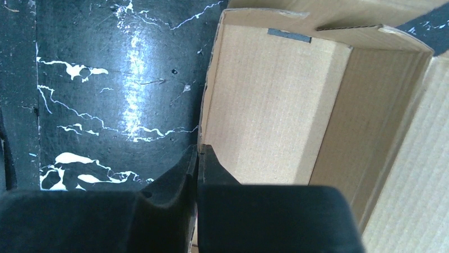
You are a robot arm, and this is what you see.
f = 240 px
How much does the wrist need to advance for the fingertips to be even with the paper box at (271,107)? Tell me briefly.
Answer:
About 3 cm.
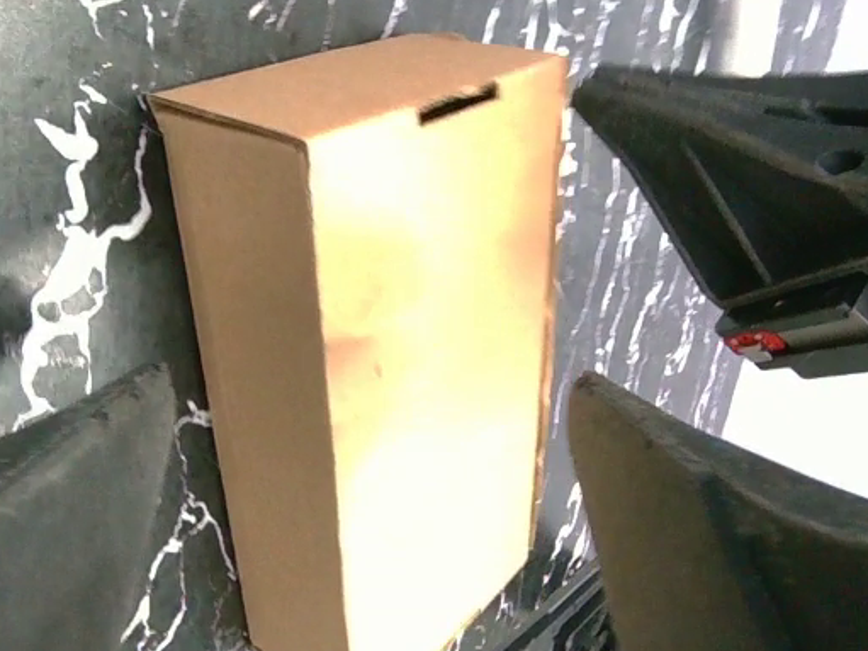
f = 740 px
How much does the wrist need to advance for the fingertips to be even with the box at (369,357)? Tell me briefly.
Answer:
About 1 cm.
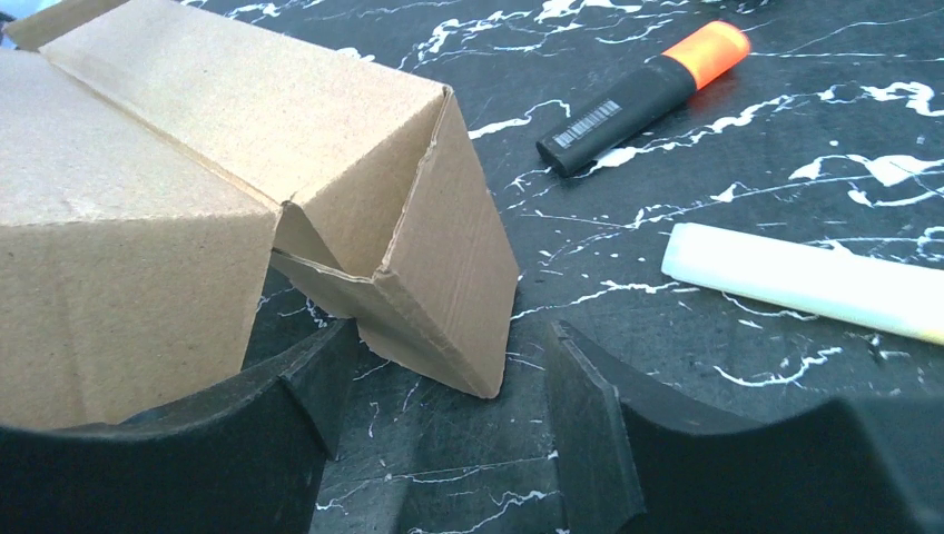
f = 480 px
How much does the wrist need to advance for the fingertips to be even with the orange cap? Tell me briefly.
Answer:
About 13 cm.
